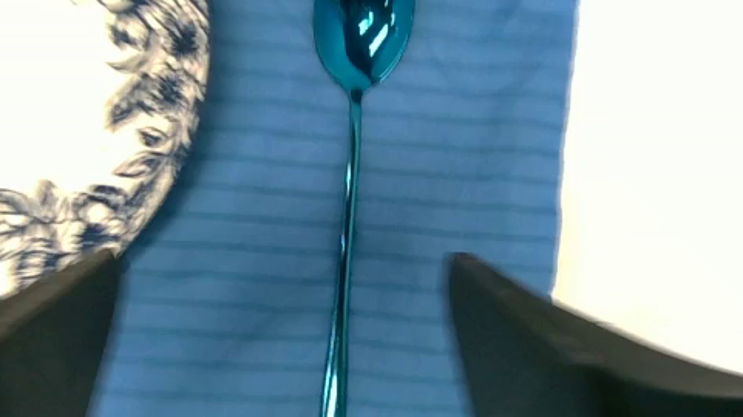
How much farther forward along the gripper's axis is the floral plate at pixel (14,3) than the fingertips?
11.6 cm
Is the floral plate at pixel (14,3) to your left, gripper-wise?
Yes
